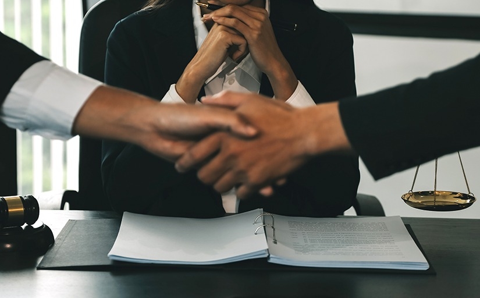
[INFO] the white dress shirt cuff at <174, 96> camera distance: 1.65 m
[INFO] the open document binder at <269, 241> camera distance: 1.37 m
[INFO] the black folder mat at <103, 233> camera distance: 1.44 m
[INFO] the scale pan at <438, 200> camera distance: 1.57 m
